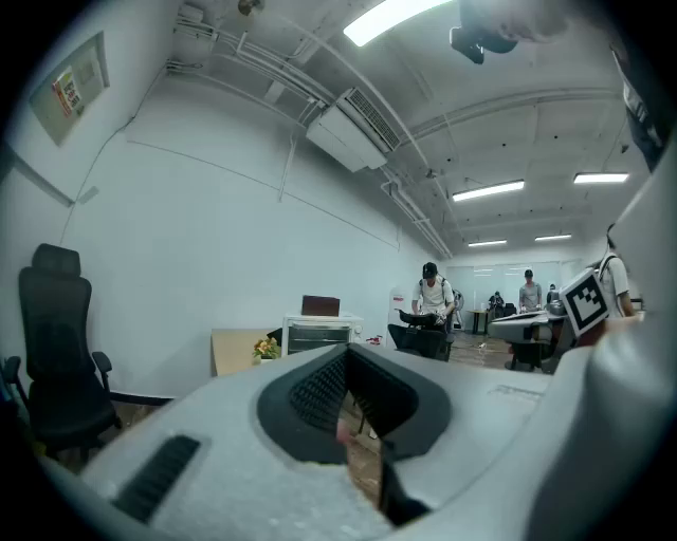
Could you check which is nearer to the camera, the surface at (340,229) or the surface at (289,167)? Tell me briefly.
the surface at (289,167)
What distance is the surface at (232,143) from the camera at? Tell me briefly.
It's about 1.2m away.
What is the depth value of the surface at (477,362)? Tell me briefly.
Around 2.0m.
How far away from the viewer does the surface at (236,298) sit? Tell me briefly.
I'd say 1.2m.
